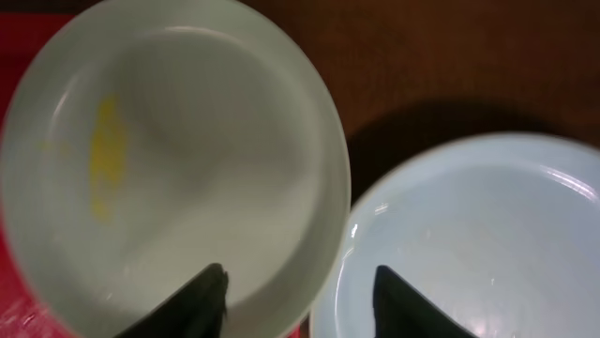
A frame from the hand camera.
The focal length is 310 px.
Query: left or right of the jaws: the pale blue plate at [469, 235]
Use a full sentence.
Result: Aligning the TCP with the pale blue plate at [469, 235] requires a shift to the right.
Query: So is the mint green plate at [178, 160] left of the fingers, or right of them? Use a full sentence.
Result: Relative to my fingers, the mint green plate at [178, 160] is on my left.
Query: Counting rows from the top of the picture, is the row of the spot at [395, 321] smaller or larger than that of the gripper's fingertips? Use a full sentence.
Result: The row number is larger for the spot at [395, 321].
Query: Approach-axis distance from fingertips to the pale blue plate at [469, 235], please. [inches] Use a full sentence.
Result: The gripper's remaining advance to be level with the pale blue plate at [469, 235] is 2.7 in.
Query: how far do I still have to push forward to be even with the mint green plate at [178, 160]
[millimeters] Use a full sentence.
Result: Ignoring sideways offset, the mint green plate at [178, 160] is ahead of the fingertips along the gripper's axis by 83 mm.
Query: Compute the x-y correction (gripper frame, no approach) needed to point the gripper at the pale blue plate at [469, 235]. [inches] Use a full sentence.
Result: To line the gripper up with the pale blue plate at [469, 235] in its own frame, it should move 3.8 in right and 1.3 in down.
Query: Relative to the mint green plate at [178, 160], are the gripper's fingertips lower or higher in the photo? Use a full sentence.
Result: In the photo, the gripper's fingertips appear lower than the mint green plate at [178, 160].
